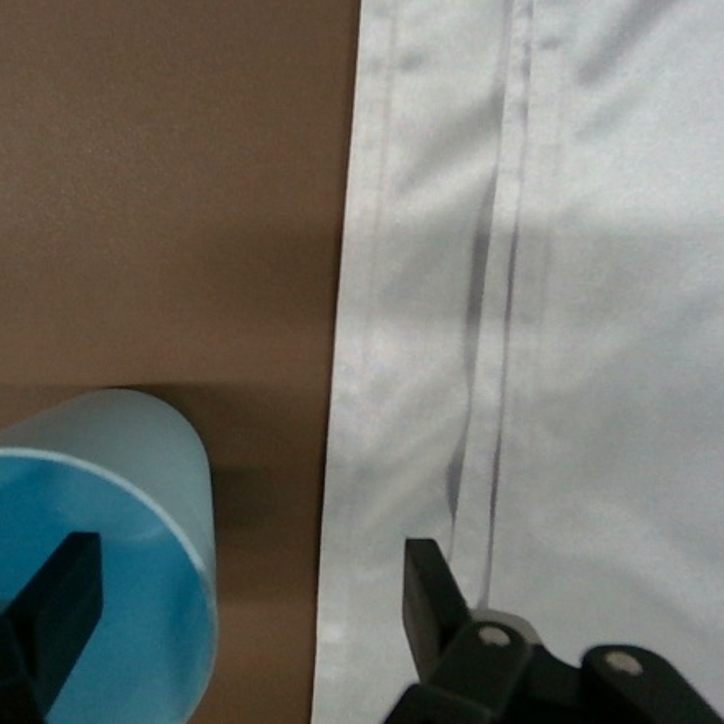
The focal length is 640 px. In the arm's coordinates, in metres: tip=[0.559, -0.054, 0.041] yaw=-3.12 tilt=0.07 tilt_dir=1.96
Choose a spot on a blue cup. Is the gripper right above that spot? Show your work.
Blue cup: at (112, 464)
Going straight down, the gripper lands at: (257, 503)
Error right in the picture ~ -0.025 m
Error up in the picture ~ 0.044 m
Picture right, in the arm's axes = (cos(yaw), sin(yaw)) = (cos(-3.12), sin(-3.12)) = (-1.000, -0.022)
Picture up, in the arm's axes = (-sin(yaw), cos(yaw)) = (0.022, -1.000)
Move = error right * picture right + error up * picture up = -0.025 * (-1.000, -0.022) + 0.044 * (0.022, -1.000) = (0.026, -0.043) m
Goal = tip + move = (0.559, -0.054) + (0.026, -0.043) = (0.585, -0.097) m
Distance to move = sqrt(0.026**2 + (-0.043)**2) = 0.050 m
Lined up (within 0.02 m)? 0.050 >= 0.02, so no
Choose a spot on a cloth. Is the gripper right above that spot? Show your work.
Cloth: at (574, 390)
Going straight down, the gripper lands at: (257, 503)
Error right in the picture ~ 0.103 m
Error up in the picture ~ 0.037 m
Picture right, in the arm's axes = (cos(yaw), sin(yaw)) = (cos(-3.12), sin(-3.12)) = (-1.000, -0.022)
Picture up, in the arm's axes = (-sin(yaw), cos(yaw)) = (0.022, -1.000)
Move = error right * picture right + error up * picture up = 0.103 * (-1.000, -0.022) + 0.037 * (0.022, -1.000) = (-0.102, -0.039) m
Goal = tip + move = (0.559, -0.054) + (-0.102, -0.039) = (0.457, -0.093) m
Distance to move = sqrt((-0.102)**2 + (-0.039)**2) = 0.109 m
Lined up (within 0.02 m)? 0.109 >= 0.02, so no
